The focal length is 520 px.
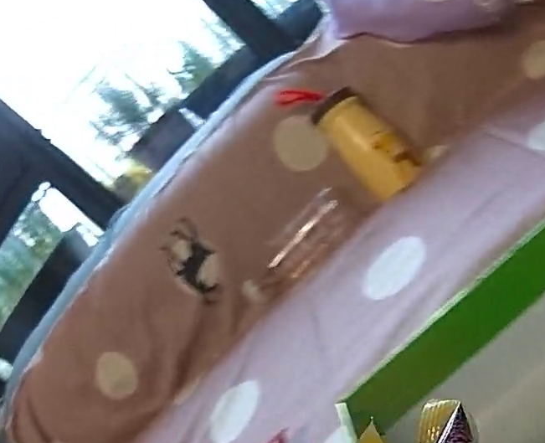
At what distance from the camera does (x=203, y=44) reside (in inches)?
50.36

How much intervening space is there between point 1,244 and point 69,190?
9.68 inches

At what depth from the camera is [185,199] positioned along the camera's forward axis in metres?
0.65

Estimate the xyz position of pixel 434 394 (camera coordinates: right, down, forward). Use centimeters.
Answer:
(8.1, 8.6, 23.8)

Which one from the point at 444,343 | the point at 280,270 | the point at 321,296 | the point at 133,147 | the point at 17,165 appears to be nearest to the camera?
the point at 444,343

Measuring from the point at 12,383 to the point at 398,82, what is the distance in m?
0.73

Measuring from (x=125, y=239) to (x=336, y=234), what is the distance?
0.943ft

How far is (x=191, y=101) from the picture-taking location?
1.34 metres

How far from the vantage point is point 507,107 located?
0.51 meters

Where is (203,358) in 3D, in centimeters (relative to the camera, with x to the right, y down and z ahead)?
(-9.4, 17.5, 66.0)

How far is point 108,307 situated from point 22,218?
2.611 ft

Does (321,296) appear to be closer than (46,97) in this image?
Yes

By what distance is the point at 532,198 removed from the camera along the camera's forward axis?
356 millimetres

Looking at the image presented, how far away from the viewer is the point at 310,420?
370 mm

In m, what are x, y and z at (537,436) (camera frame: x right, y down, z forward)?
(0.128, 0.101, 0.210)

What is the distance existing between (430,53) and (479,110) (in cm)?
8.6

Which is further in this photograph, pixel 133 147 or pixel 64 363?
pixel 133 147

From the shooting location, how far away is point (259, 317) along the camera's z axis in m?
0.58

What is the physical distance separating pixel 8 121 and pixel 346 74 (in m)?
0.94

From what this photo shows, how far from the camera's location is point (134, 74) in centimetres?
129.4

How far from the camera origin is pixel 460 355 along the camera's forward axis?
23.4cm

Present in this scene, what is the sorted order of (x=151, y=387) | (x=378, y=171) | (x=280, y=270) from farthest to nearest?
(x=151, y=387), (x=280, y=270), (x=378, y=171)

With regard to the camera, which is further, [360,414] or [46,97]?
[46,97]
